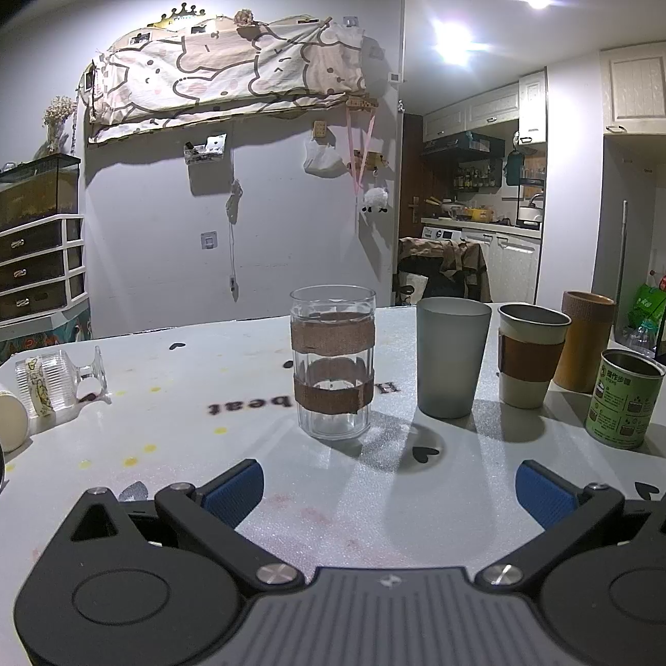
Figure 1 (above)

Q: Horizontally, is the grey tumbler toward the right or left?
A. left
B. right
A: B
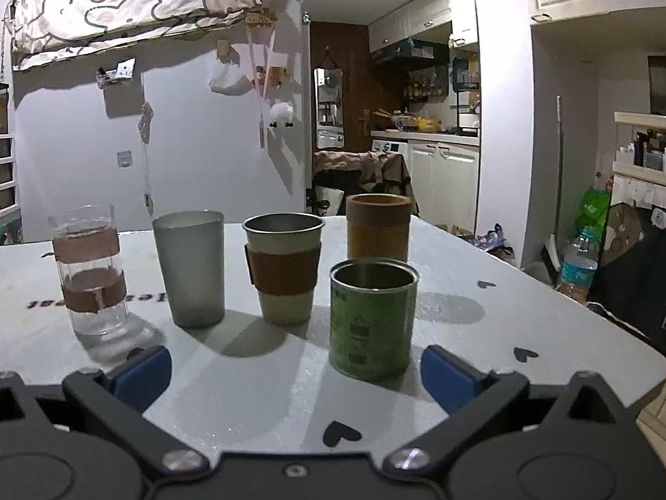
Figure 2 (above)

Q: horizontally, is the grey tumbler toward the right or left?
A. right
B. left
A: B
